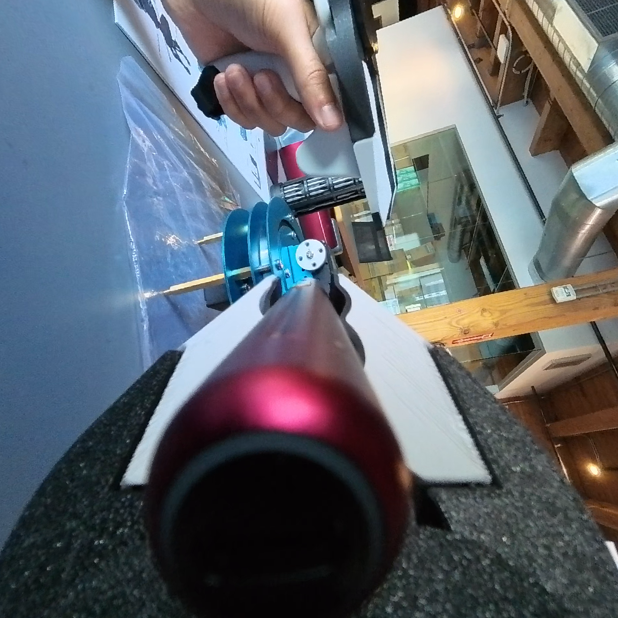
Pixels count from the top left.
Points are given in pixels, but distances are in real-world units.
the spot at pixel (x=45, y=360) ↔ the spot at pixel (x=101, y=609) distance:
12.0cm.
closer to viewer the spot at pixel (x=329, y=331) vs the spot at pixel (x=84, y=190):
The spot at pixel (x=329, y=331).
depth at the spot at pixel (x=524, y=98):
493.5cm.
